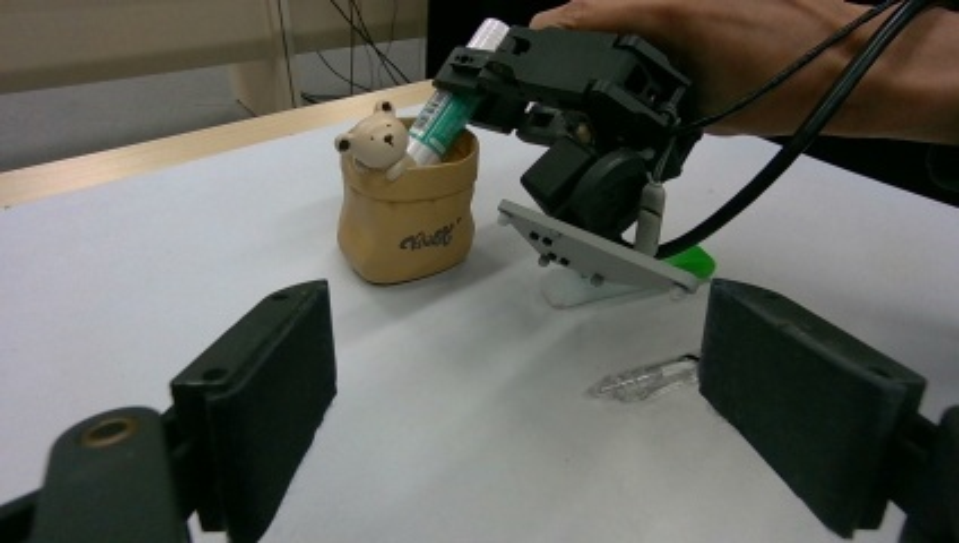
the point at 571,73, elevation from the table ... 0.139 metres
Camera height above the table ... 0.201 metres
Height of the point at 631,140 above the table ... 0.120 metres
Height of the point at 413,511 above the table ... 0.000 metres
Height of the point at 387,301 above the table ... 0.000 metres
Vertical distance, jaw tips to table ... 0.123 metres
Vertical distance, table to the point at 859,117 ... 0.131 metres
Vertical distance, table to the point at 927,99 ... 0.143 metres
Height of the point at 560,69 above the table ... 0.138 metres
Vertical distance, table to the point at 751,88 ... 0.138 metres
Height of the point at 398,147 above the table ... 0.090 metres
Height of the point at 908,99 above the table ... 0.142 metres
